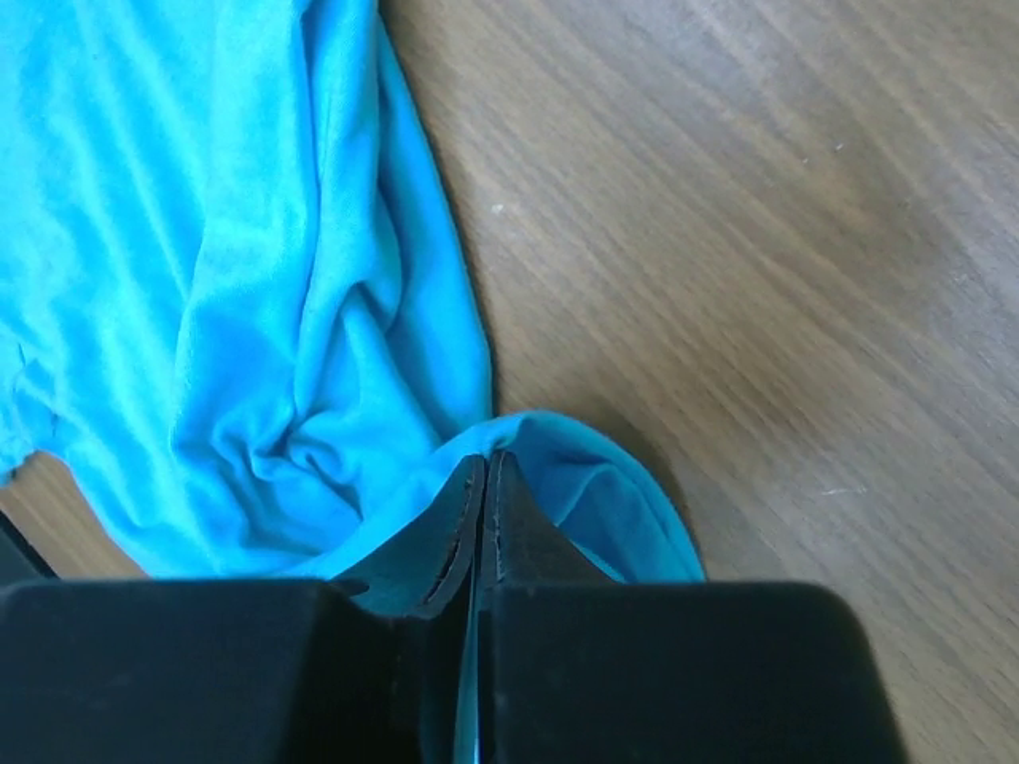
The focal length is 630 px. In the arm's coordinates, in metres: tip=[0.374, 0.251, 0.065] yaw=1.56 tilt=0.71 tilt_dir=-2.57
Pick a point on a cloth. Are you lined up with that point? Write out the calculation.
Cloth: pixel (242, 341)
Where the gripper would land if it went straight down: (515, 447)
Gap right in the image ≈ -0.087 m
Gap up in the image ≈ 0.021 m
Image right, in the arm's axes = (cos(yaw), sin(yaw)) = (cos(1.56), sin(1.56)) = (0.011, 1.000)
Image up, in the arm's axes = (-sin(yaw), cos(yaw)) = (-1.000, 0.011)
Move = gap right * image right + gap up * image up = -0.087 * (0.011, 1.000) + 0.021 * (-1.000, 0.011) = (-0.022, -0.087) m
Goal = tip + move = (0.374, 0.251) + (-0.022, -0.087) = (0.352, 0.164) m
Length of the move = sqrt((-0.022)^2 + (-0.087)^2) = 0.090 m
Lined up (within 0.02 m)? 0.090 >= 0.02, so no
